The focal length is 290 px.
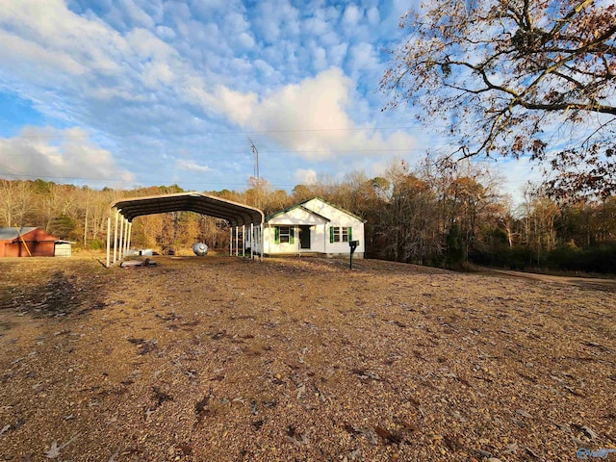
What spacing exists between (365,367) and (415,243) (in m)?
24.9

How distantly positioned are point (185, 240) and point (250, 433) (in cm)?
3979

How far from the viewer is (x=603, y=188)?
6.90 m

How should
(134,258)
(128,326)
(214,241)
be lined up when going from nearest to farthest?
(128,326) → (134,258) → (214,241)

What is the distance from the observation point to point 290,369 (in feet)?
11.3

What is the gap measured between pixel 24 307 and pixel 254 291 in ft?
16.8

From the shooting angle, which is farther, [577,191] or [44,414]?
[577,191]

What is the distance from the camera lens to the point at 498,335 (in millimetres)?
4590

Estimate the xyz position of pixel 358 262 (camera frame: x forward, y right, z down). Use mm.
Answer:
(16922, 2942, 1821)

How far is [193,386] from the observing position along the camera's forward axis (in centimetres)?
307

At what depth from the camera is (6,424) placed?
8.04ft

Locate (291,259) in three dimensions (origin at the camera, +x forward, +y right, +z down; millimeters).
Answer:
(16656, -965, 1627)

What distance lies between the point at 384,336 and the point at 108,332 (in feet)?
14.5

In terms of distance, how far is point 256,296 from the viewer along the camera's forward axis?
7.07 metres

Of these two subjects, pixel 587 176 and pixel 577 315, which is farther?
pixel 587 176

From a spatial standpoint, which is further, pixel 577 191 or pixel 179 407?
pixel 577 191

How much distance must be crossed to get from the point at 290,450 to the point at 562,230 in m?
34.4

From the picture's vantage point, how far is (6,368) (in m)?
3.51

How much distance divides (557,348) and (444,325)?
149 cm

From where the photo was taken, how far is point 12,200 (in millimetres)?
31500

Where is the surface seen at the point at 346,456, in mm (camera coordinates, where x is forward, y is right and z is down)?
(2115, 277, 1643)

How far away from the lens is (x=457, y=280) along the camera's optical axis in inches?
404

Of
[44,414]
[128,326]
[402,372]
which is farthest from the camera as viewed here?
[128,326]
